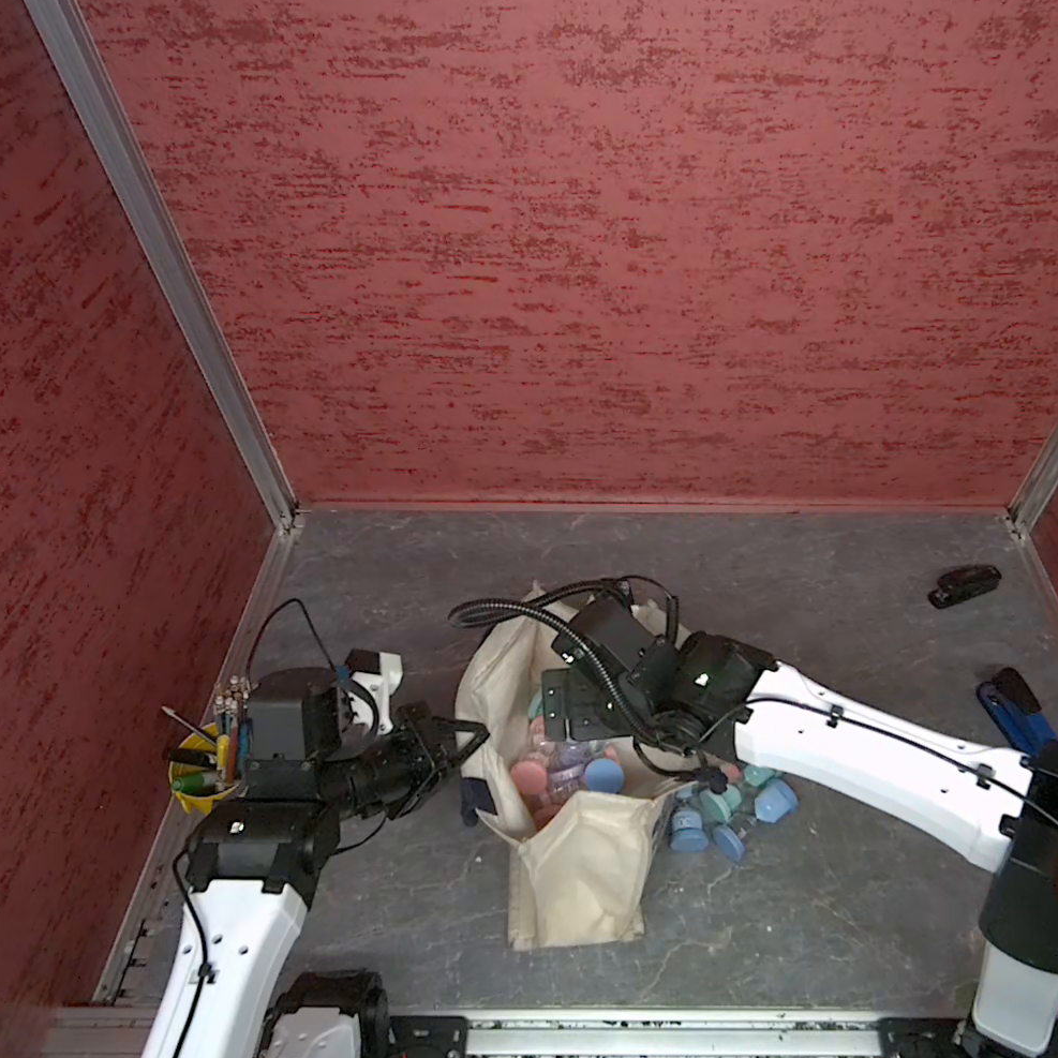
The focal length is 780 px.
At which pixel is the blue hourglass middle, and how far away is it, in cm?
(776, 800), 90.1 cm
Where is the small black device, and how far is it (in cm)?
(956, 585), 110.0 cm
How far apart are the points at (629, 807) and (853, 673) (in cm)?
48.1
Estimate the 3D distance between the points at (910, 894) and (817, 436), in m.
0.63
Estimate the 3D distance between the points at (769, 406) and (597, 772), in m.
0.58
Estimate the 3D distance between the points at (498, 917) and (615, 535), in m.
0.58
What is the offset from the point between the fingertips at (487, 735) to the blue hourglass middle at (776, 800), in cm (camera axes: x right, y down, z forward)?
31.0, 10.5, 15.1
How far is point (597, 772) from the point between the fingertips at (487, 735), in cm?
15.1
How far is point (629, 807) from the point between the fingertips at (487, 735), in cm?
15.9
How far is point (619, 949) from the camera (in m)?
0.82
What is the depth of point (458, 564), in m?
1.17
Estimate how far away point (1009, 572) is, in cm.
117.8
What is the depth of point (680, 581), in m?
1.14
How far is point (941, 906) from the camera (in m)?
0.86
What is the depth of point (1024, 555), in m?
1.23
